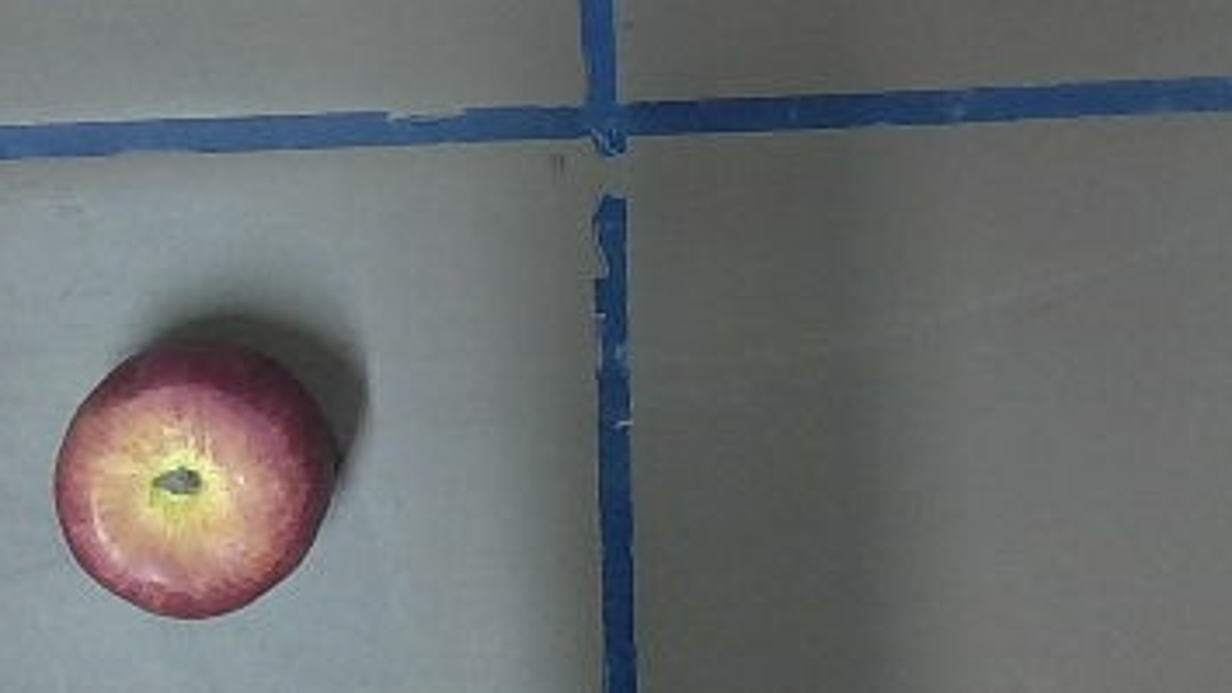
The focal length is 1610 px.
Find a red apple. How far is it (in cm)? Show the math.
Position in the image: (200, 454)
Opposite edges: (132, 599), (255, 353)
Apparent size = √((255 − 132)² + (599 − 353)²) = 275 px
Actual size ≈ 7.4 cm
Distance = focal length × actual size ÷ apparent size = 1610 × 7.4 ÷ 275 = 43.3 cm
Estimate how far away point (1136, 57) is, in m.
0.470
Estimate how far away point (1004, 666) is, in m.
0.500
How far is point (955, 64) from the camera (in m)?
0.470
